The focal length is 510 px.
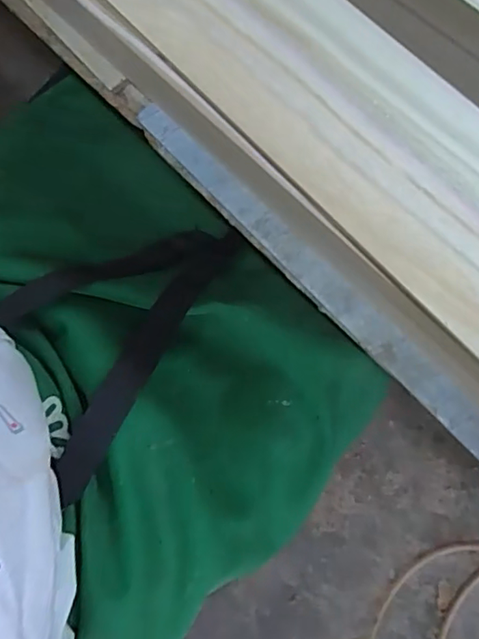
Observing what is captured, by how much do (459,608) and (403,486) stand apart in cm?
20.0

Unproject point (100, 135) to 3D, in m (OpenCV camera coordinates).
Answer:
(-0.134, -0.184, 0.493)

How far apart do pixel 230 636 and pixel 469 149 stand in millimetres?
959

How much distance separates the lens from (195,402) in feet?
1.277

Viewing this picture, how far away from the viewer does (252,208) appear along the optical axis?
0.349 m

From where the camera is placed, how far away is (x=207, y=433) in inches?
15.43

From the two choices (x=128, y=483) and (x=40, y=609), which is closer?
(x=40, y=609)

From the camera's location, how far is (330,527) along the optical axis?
38.21 inches

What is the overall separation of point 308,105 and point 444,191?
0.259ft

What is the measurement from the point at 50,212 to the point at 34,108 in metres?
0.144

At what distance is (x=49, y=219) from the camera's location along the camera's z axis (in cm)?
43.7

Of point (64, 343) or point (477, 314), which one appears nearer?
point (477, 314)

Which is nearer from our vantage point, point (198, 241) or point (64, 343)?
point (64, 343)

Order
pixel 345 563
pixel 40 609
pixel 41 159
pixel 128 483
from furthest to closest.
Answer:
1. pixel 345 563
2. pixel 41 159
3. pixel 128 483
4. pixel 40 609

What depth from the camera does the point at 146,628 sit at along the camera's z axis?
1.249 ft

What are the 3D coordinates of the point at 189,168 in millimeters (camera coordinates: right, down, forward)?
(-36, -113, 363)

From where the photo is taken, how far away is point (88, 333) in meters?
0.382

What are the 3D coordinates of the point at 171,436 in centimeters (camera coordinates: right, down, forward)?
(-4.2, 6.9, 37.9)

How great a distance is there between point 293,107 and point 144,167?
272mm

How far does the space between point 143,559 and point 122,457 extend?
2.34 inches

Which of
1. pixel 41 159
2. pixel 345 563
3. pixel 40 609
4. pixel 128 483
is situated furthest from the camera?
pixel 345 563

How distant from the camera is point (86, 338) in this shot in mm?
381

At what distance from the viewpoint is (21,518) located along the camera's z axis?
0.752 feet
